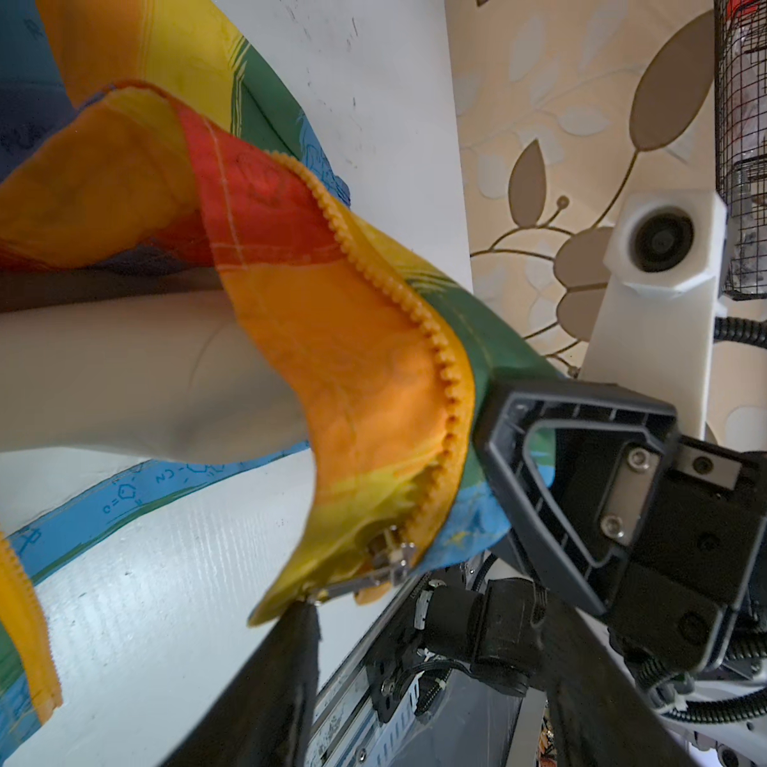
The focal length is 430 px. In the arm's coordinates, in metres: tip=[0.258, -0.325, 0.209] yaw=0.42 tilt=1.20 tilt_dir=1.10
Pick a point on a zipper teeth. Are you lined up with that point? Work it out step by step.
Zipper teeth: at (423, 523)
Spot straight below the gripper: (16, 552)
Gap right in the picture ≈ -0.007 m (measured in the arm's xy plane; from this camera angle, the point appears right of the landing spot)
Gap up in the picture ≈ 0.023 m
Picture right, in the arm's axes = (cos(yaw), sin(yaw)) = (cos(0.42), sin(0.42)) = (0.913, 0.408)
Picture up, in the arm's axes = (-sin(yaw), cos(yaw)) = (-0.408, 0.913)
Move = gap right · picture right + gap up · picture up = -0.007 · (0.913, 0.408) + 0.023 · (-0.408, 0.913) = (-0.016, 0.018) m
New position = tip + move = (0.258, -0.325) + (-0.016, 0.018) = (0.242, -0.307) m
Distance to move = √((-0.016)² + 0.018²) = 0.024 m
Lined up (within 0.02 m)? 0.024 ≥ 0.02, so no
